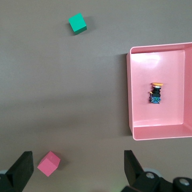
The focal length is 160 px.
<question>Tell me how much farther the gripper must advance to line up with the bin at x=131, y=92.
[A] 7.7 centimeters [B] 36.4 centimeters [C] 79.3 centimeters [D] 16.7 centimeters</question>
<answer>B</answer>
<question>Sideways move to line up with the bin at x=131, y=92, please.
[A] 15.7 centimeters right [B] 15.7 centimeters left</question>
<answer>A</answer>
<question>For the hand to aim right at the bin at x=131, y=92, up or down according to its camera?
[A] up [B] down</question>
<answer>A</answer>
